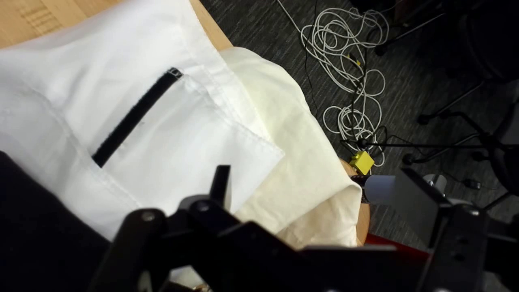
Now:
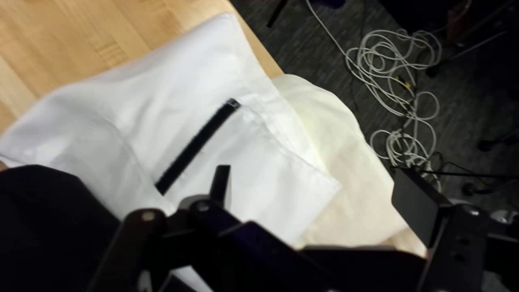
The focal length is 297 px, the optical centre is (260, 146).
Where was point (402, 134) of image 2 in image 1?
[352, 110]
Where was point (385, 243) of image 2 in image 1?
[324, 204]
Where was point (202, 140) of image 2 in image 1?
[142, 109]
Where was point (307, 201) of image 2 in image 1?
[252, 169]
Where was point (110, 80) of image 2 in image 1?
[38, 47]
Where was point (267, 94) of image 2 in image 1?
[213, 66]
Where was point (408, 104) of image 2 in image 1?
[358, 81]
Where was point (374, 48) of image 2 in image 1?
[328, 26]
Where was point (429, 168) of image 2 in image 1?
[375, 140]
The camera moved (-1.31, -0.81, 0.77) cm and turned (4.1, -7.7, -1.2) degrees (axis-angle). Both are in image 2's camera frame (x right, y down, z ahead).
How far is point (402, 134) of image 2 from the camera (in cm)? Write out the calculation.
Same point in image 1: (352, 110)
Lens distortion: small
Corrected for the turn = (352, 110) rotated by (-4.1, 7.7, 1.2) degrees = (398, 133)
Parallax in x = 398 − 402 = -4 px, too small to triangulate
Depth by eye ≈ 155.6 cm
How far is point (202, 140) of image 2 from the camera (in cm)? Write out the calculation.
Same point in image 1: (142, 109)
Lens distortion: small
Corrected for the turn = (142, 109) rotated by (-4.1, 7.7, 1.2) degrees = (187, 130)
Parallax in x = 187 − 202 = -15 px
Pixels from centre = 187 − 260 = -73 px
Depth = (focal length × move right − pixels from centre × move ahead) / parallax = (297 × (-1.31) − (-73) × 0.77) / (-15) = (-389.07 − (-56.21)) / (-15) = -332.86 / (-15) = 22.2 cm
